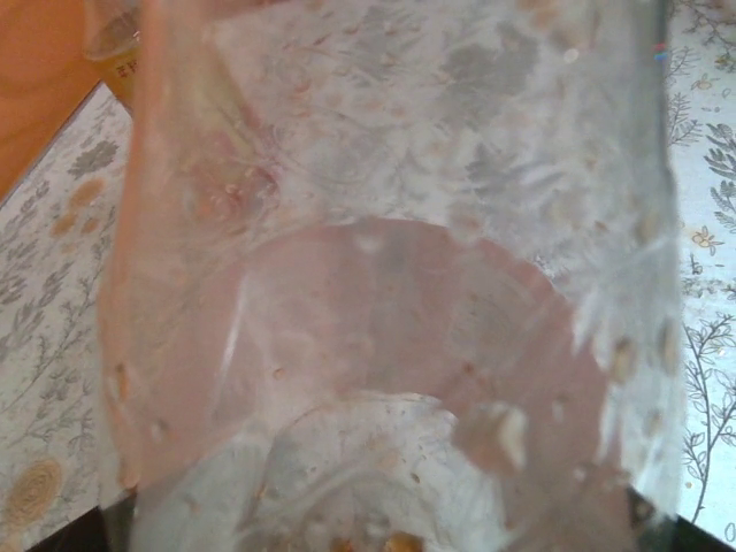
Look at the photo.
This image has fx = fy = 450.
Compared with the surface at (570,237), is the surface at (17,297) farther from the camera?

yes

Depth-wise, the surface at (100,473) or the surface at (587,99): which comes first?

the surface at (100,473)

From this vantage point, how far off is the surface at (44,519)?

25.7 centimetres

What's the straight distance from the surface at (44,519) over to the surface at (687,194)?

41.5 centimetres

